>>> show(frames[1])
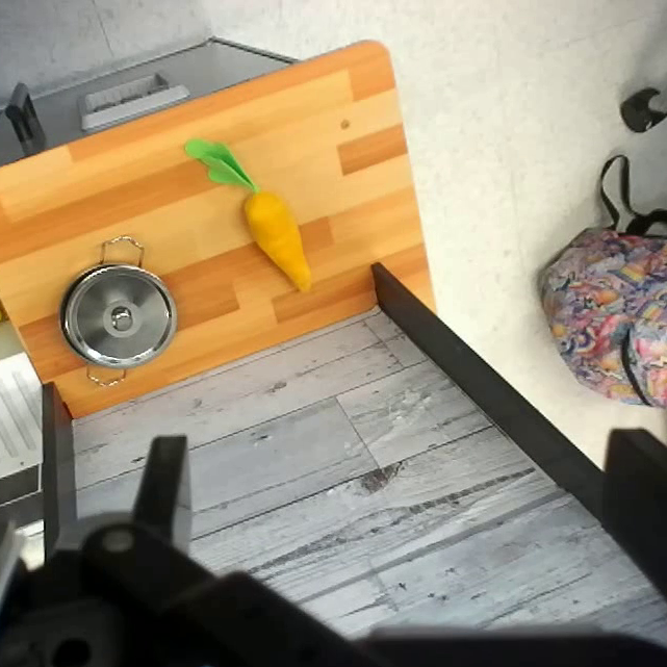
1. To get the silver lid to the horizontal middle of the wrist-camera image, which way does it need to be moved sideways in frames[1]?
Right.
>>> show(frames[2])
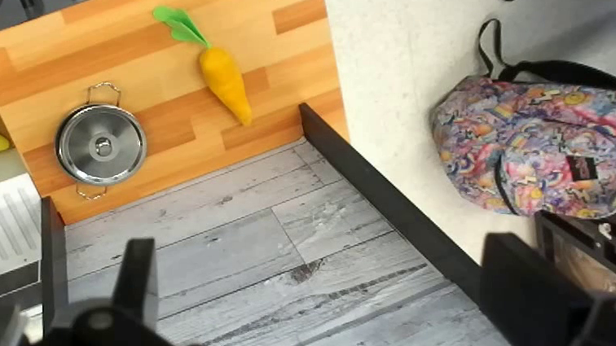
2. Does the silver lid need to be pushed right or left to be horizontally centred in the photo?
Right.
